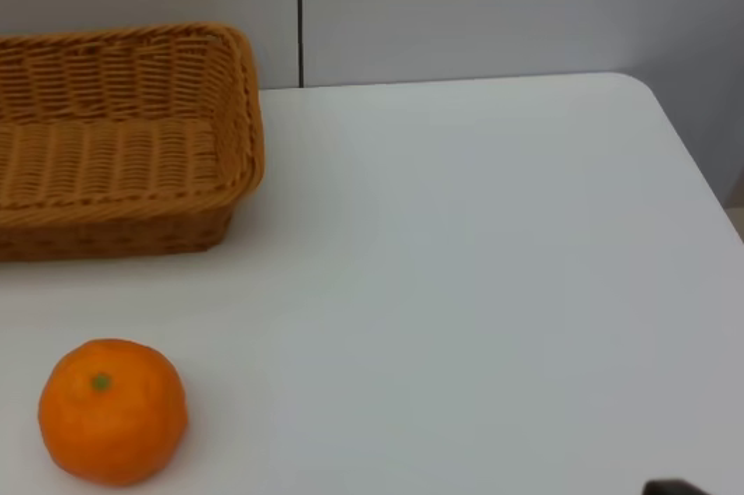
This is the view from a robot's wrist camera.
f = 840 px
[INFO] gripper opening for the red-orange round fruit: 0.072 m
